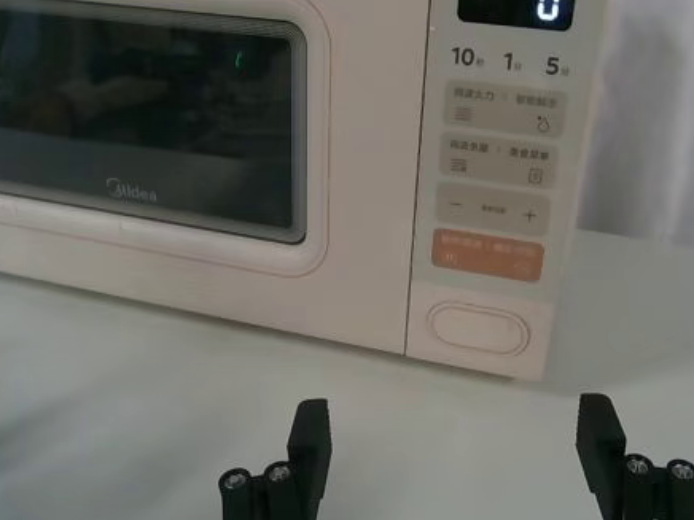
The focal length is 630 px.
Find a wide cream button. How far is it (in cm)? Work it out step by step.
Pixel: (476, 328)
Edge pixels: (429, 320), (529, 337)
Span in the image = √((529 - 429)² + (337 - 320)²) = 101 px
Physical span ≈ 5.7 cm
Distance from the camera = focal length · physical span / span in the image = 630 · 5.7 / 101 = 35.6 cm
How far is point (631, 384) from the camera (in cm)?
38.2
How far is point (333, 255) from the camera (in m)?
0.357
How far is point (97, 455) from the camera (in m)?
0.300
